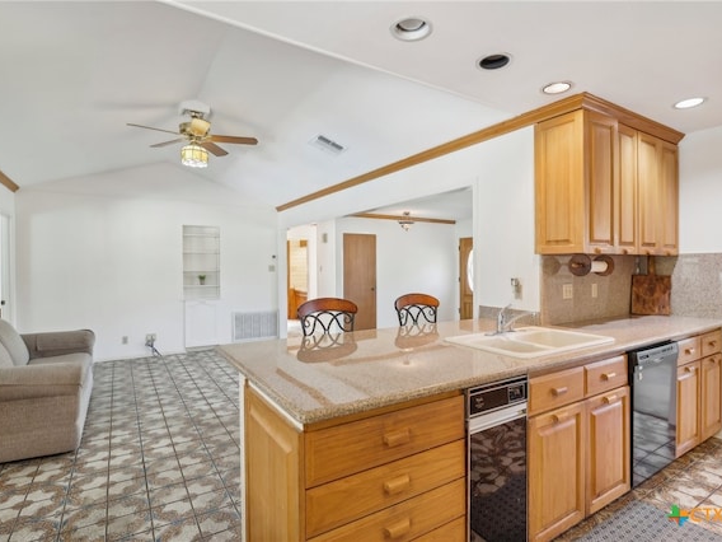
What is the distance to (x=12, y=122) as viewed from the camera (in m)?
3.26

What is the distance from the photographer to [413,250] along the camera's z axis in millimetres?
8058

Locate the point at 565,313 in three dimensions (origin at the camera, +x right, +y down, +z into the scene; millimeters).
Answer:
(1478, 308, 2805)

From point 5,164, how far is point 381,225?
5439 mm

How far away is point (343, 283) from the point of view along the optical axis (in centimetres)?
728

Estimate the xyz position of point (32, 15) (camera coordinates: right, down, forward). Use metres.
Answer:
(-1.64, -1.27, 1.98)

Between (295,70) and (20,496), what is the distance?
334 centimetres

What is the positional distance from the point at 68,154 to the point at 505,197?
4.76 meters

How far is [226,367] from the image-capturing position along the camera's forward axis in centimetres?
524

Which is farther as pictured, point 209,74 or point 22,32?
point 209,74

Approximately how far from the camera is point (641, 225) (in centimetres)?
283

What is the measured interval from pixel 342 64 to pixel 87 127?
2.67m

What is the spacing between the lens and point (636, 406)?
6.91ft

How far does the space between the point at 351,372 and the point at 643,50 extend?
6.77 feet

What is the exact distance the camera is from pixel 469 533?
1.48 metres

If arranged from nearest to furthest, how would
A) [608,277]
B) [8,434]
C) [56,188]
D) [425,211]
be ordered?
[8,434], [608,277], [56,188], [425,211]

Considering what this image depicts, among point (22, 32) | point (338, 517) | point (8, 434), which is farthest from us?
point (8, 434)

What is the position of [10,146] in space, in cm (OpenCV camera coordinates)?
(-333, -118, 379)

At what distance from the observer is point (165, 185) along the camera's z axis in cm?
619

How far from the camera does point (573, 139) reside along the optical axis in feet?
8.03

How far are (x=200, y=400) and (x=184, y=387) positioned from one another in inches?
22.0

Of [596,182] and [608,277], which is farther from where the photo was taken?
[608,277]

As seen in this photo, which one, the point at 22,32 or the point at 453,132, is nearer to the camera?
the point at 22,32
